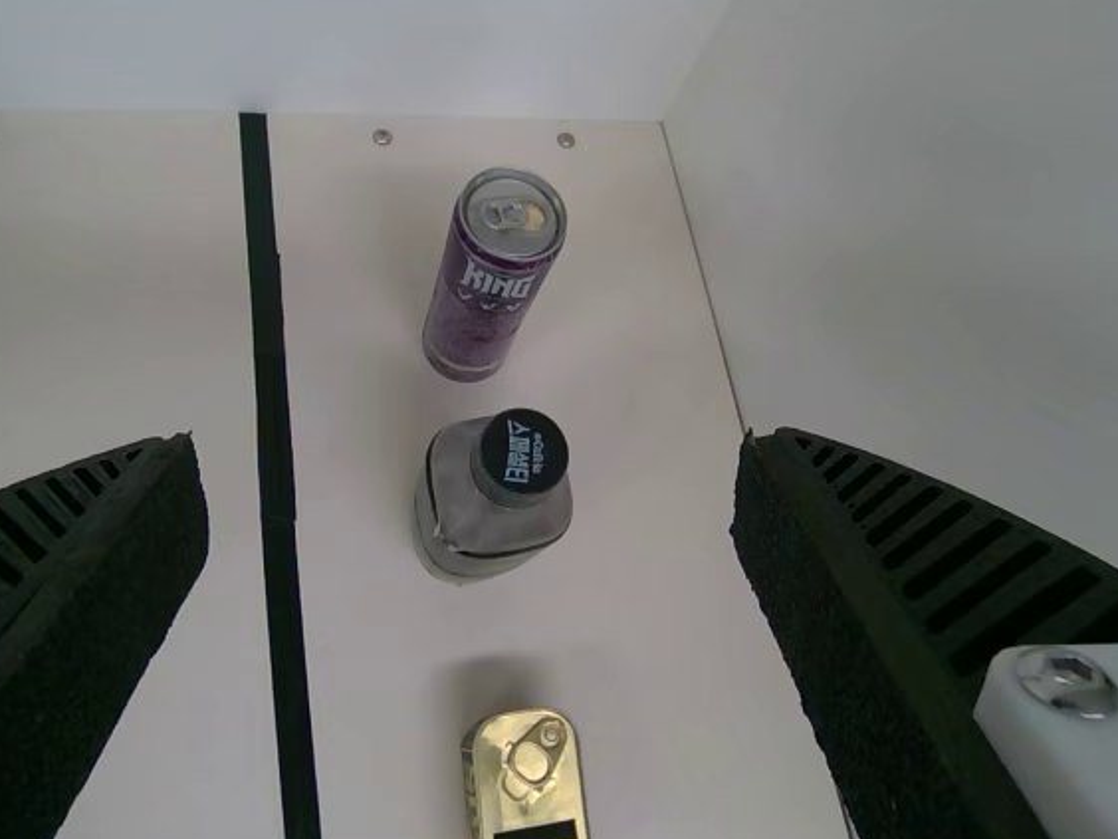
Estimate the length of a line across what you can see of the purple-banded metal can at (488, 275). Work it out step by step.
True size ≈ 5.3 cm
Edges: (442, 263), (538, 288)
Apparent size = √((538 − 442)² + (288 − 263)²) = 99 px
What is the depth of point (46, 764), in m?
0.075
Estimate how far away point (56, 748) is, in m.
0.076
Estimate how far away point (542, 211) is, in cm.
38.9
